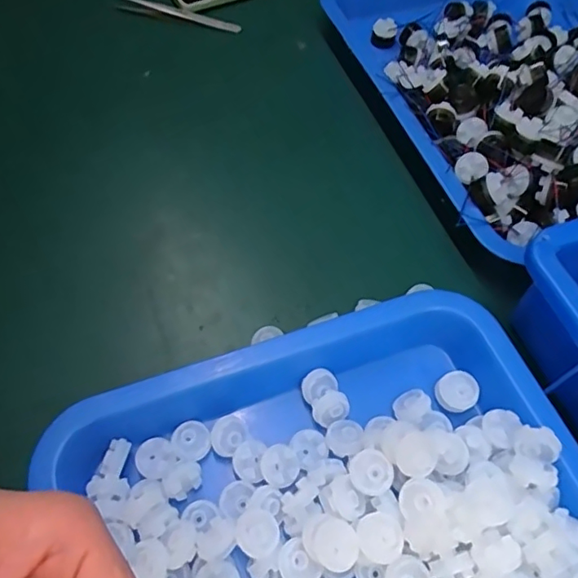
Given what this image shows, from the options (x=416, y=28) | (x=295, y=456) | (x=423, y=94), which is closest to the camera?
(x=295, y=456)

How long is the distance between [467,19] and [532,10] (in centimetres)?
6.3

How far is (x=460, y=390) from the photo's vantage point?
302 mm

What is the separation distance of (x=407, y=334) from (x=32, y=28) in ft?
2.048

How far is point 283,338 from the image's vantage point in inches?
11.86

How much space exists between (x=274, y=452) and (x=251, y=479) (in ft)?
0.060

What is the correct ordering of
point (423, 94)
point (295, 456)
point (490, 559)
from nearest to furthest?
point (490, 559) < point (295, 456) < point (423, 94)

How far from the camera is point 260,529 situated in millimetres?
255

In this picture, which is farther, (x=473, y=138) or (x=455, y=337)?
(x=473, y=138)

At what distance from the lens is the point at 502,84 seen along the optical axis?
0.395m

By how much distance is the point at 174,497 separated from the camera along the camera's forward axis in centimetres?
27.7

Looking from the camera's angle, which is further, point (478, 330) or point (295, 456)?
point (478, 330)

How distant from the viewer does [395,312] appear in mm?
313

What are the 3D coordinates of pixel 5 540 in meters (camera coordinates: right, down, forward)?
(-0.084, 0.074, 0.157)

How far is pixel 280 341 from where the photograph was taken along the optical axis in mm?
301

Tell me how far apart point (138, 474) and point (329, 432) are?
10.5 centimetres

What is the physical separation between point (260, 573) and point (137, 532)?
2.42 inches

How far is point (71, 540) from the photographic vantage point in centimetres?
16.2

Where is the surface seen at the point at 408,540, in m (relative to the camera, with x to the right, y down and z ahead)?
(0.054, 0.114, 0.250)

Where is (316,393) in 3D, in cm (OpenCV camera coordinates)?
(1.5, 5.8, 30.3)

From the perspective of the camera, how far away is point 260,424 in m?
0.306

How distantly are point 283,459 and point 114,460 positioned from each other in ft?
0.285

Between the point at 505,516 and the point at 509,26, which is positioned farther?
the point at 509,26
